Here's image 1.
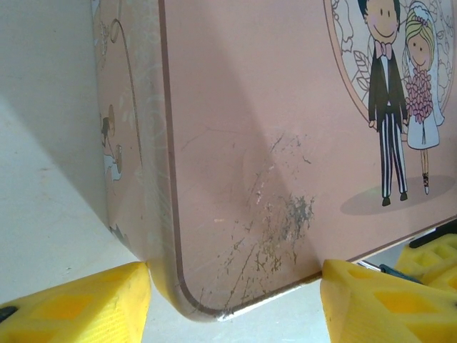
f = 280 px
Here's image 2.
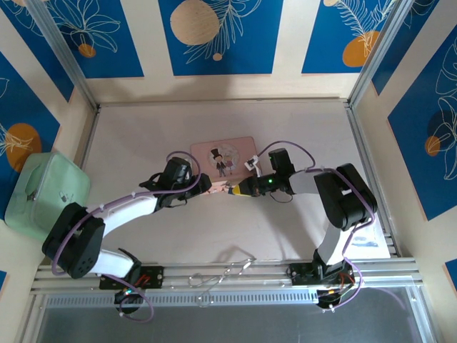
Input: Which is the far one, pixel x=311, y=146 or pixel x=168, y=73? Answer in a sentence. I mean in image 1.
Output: That would be pixel x=311, y=146.
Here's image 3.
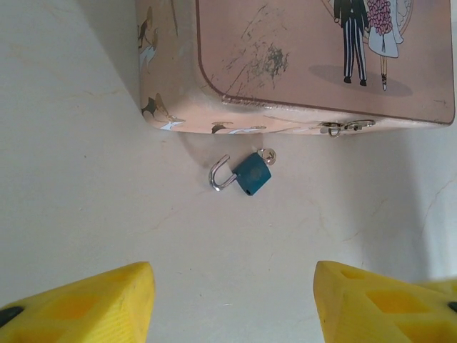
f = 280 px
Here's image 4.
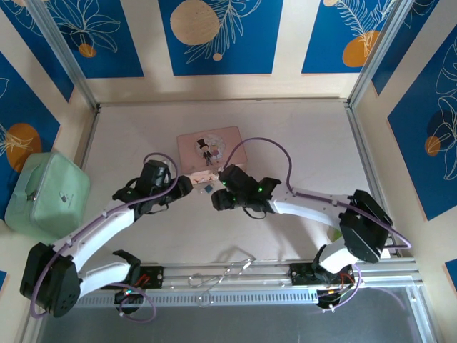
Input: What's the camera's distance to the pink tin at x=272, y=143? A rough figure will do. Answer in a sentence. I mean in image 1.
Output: The camera is 9 centimetres from the pink tin at x=272, y=143.
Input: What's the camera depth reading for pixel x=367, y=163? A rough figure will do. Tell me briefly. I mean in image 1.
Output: Maybe 12 centimetres.
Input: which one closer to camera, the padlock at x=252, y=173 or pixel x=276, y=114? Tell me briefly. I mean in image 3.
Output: Looks like pixel x=276, y=114.
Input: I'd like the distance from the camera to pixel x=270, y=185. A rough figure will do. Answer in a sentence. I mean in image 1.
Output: It's about 9 centimetres away.
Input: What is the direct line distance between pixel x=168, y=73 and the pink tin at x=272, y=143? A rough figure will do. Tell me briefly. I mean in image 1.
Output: Roughly 4 centimetres.
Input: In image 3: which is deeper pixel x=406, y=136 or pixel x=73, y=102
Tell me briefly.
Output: Looks like pixel x=406, y=136.
